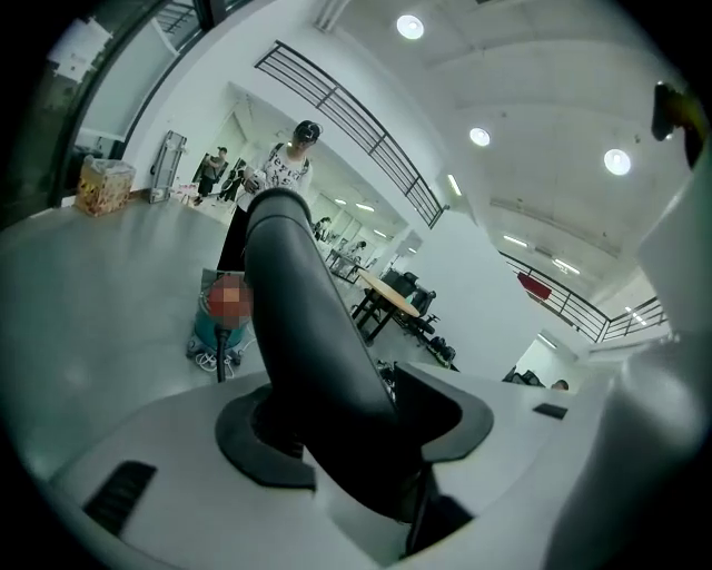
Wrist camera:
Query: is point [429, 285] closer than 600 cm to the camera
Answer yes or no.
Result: yes
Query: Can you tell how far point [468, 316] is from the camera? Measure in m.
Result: 3.466 m
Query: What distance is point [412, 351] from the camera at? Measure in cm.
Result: 297.3 cm
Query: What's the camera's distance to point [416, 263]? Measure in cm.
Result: 490.9 cm
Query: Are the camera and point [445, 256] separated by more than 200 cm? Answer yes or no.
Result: yes
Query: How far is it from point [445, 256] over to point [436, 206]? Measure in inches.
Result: 82.5 in
